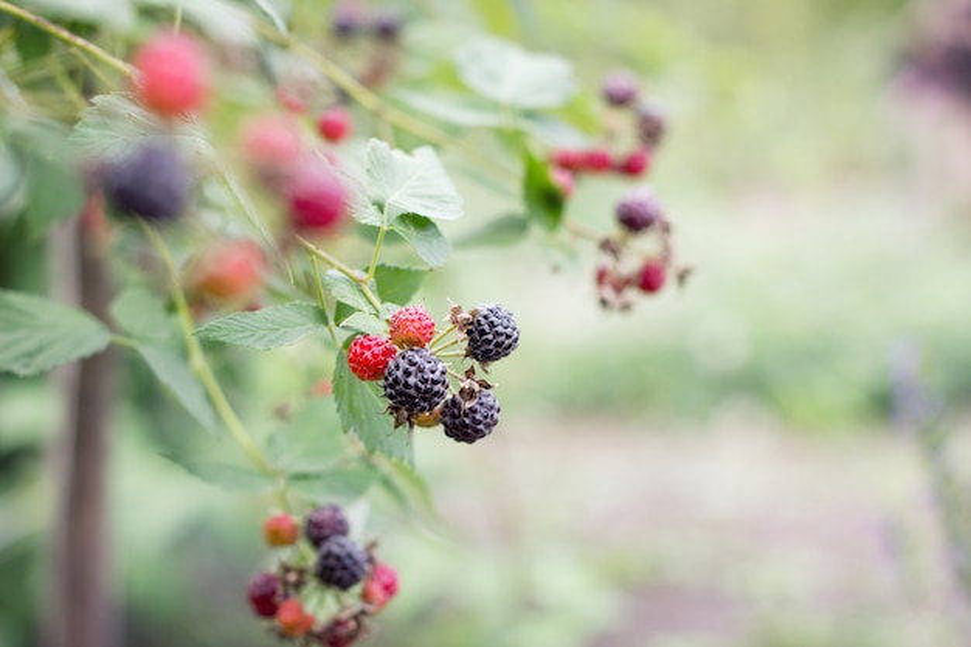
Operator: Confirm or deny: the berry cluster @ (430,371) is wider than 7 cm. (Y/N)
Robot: N
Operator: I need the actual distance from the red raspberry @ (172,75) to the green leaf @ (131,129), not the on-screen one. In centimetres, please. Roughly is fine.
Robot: 4 cm
